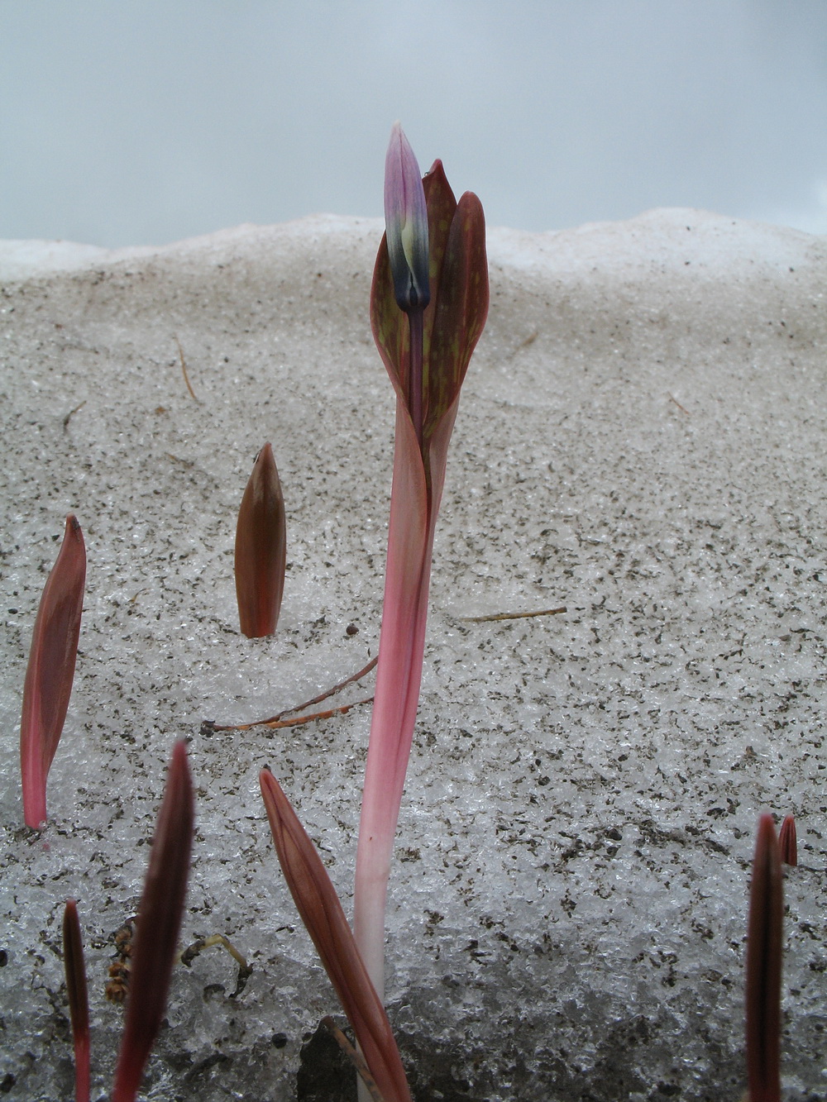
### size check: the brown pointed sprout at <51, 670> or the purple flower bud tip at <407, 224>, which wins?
The brown pointed sprout is the bigger object.

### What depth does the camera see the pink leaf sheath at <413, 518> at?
I'd estimate 155 millimetres.

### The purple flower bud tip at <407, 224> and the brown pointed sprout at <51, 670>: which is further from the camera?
The brown pointed sprout, it's more distant.

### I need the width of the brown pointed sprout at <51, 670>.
I'd put it at 8 millimetres.

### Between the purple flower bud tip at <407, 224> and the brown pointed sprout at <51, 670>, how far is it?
They're about 99 millimetres apart.

